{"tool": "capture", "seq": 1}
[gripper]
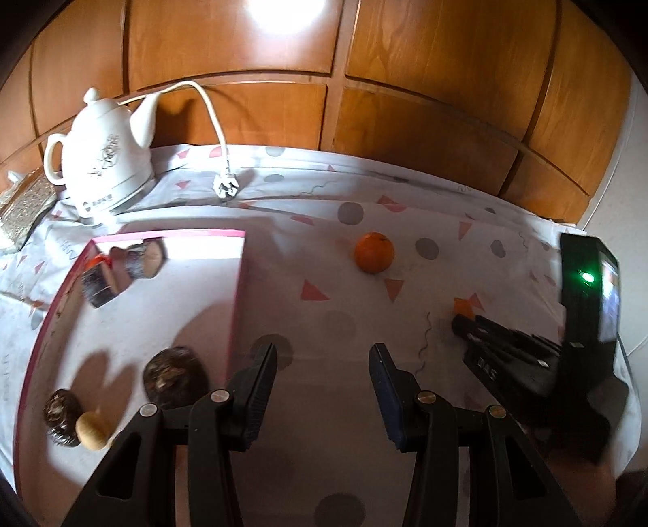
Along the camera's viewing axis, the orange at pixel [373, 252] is 22 cm out.
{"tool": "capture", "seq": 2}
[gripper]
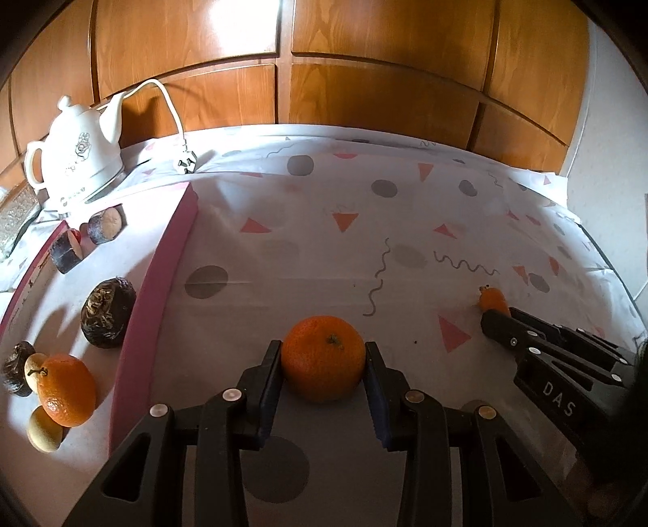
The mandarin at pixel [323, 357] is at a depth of 9 cm.
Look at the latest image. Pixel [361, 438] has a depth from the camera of 10 cm.
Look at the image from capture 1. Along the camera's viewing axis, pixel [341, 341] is 18 cm out.
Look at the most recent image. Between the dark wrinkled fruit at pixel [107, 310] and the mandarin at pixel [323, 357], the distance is 12 cm.
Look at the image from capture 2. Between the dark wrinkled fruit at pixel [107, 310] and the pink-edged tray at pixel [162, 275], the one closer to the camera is the dark wrinkled fruit.
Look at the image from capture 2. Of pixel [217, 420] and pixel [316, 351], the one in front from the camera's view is pixel [217, 420].
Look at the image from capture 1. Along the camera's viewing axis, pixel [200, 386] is 12 cm out.
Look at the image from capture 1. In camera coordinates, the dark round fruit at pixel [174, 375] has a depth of 11 cm.
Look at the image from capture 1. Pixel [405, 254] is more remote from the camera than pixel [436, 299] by 3 cm.
